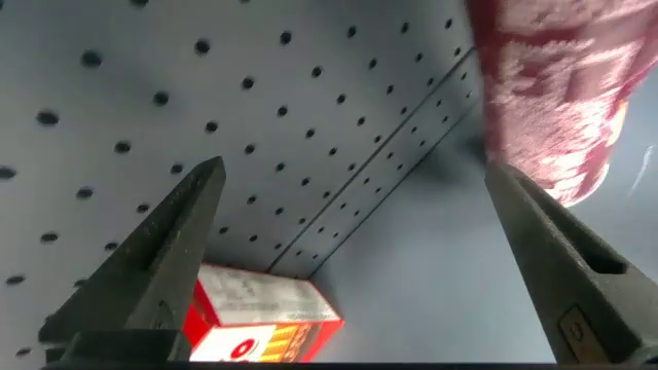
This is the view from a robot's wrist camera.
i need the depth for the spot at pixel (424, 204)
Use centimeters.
approx. 26.5 centimeters
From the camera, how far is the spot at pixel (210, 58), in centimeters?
approx. 12.9 centimeters
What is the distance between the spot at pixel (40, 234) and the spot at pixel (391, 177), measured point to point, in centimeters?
approx. 21.3 centimeters
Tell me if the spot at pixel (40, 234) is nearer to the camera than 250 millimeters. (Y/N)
Y
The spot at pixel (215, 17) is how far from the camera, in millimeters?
approx. 121 millimeters
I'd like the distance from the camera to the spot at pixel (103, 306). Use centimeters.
approx. 6.9 centimeters
